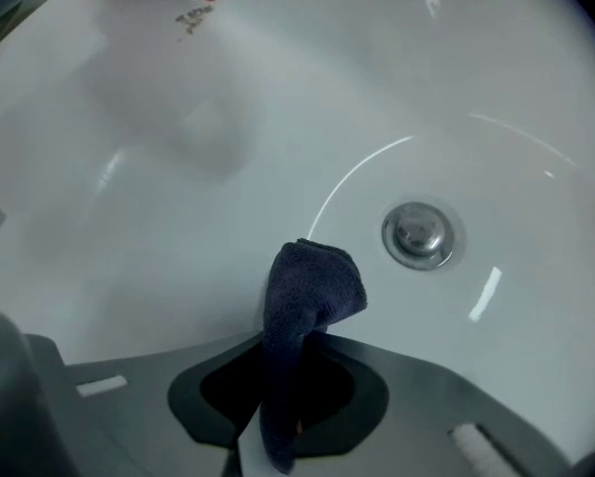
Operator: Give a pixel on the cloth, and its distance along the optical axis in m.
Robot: (314, 285), 0.086 m
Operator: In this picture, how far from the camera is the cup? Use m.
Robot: Can't see any cup
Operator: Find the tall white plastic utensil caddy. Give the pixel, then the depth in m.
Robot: Not visible
